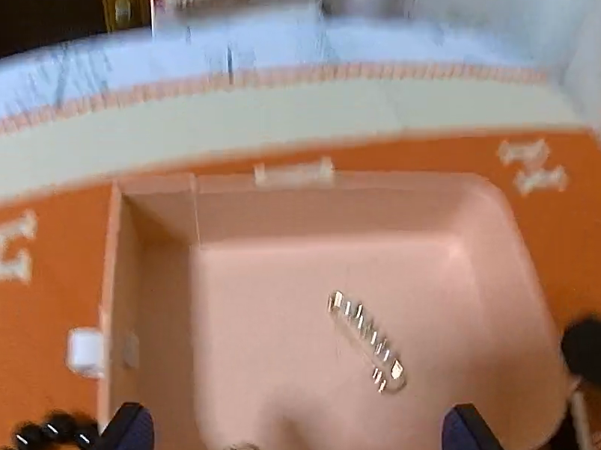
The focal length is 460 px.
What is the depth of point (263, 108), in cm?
28.7
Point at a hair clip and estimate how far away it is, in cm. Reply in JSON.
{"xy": [368, 343], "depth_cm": 21.1}
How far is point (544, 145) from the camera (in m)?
0.303
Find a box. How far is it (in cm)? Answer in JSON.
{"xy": [509, 264], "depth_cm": 19.8}
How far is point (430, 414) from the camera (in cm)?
19.9
